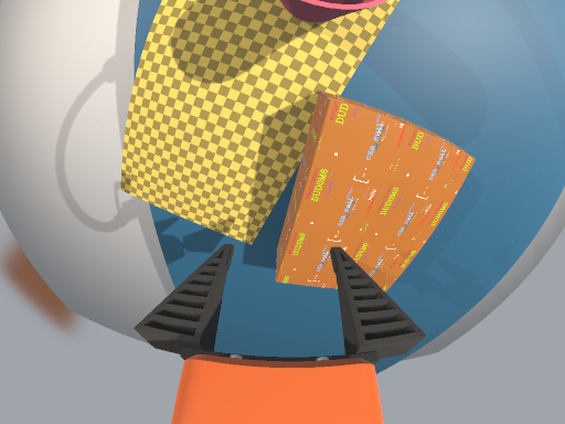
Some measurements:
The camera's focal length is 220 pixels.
Which is the shorter reach from the fingertips, the surface at x=318, y=137 or the surface at x=402, y=285?
=> The surface at x=318, y=137.
The box at x=365, y=193 right of the gripper?
=> Yep.
Robot self-check: advance 2.5 cm in gripper direction; still short of the box at x=365, y=193?
=> Yep.
remaining TCP advance to the surface at x=387, y=201?
=> Around 5.3 cm.
For this frame, decide whether the end effector is aligned with the surface at x=387, y=201 to within 4 cm.
=> Nope.
